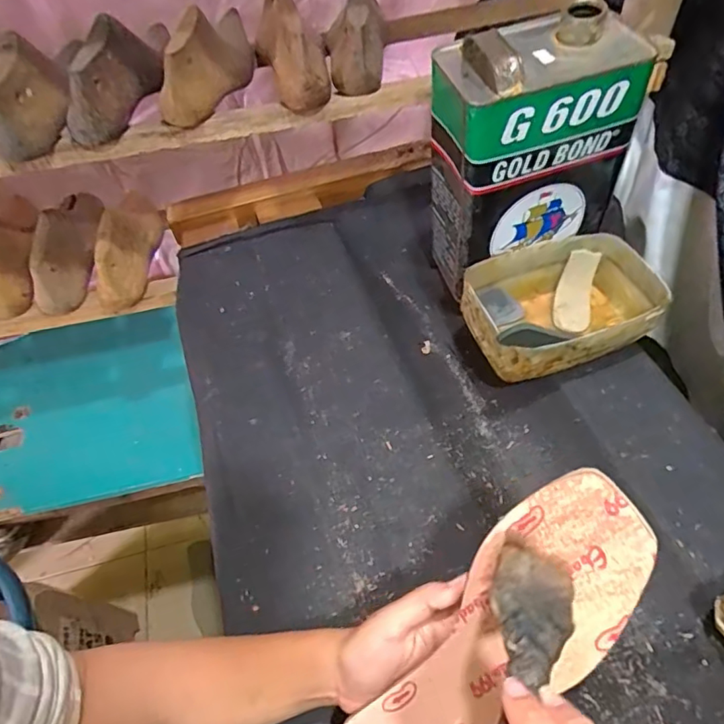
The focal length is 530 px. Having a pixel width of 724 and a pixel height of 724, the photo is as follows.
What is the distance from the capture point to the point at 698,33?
0.626 metres

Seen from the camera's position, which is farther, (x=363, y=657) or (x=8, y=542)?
(x=8, y=542)

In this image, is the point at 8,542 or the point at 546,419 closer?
the point at 546,419

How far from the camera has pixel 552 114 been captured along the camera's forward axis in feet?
1.466

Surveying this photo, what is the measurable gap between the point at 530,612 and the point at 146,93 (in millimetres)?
601

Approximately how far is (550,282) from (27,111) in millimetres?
552

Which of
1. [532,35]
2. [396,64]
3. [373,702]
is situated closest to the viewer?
[373,702]

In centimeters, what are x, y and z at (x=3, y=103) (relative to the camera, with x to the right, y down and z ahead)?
(-33.8, -24.3, 50.7)

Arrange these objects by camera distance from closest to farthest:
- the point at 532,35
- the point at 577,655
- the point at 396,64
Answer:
the point at 577,655 → the point at 532,35 → the point at 396,64

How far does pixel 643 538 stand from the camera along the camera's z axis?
0.294 meters

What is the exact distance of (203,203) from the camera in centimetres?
73.7

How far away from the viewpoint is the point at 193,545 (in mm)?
1304

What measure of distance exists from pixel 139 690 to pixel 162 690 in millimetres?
16

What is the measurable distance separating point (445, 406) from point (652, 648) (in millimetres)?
267

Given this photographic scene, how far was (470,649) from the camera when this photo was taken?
31.3 cm

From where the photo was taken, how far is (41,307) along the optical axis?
667mm

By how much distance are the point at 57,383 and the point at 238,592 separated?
0.676 meters

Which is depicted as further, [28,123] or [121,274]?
[121,274]

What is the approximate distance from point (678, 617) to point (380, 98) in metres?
0.557

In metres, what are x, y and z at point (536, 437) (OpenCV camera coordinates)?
(0.174, 0.076, 0.531)

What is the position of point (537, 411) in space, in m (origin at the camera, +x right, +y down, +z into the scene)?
(0.179, 0.051, 0.543)

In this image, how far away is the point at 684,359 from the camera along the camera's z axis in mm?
800

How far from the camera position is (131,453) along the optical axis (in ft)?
2.746
